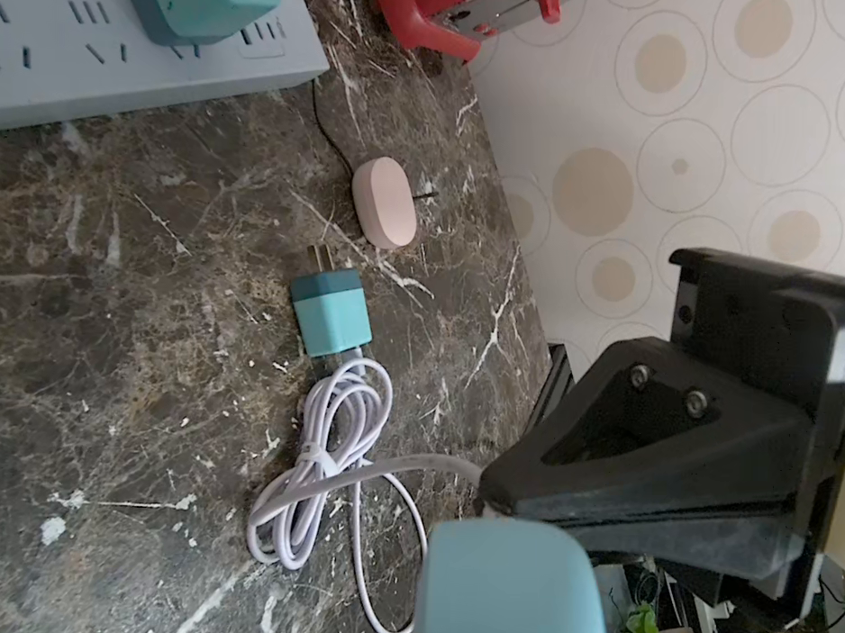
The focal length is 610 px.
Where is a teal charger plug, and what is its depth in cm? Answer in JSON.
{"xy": [331, 311], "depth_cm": 35.0}
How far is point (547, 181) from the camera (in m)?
0.793
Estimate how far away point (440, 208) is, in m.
0.569
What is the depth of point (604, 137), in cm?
75.4
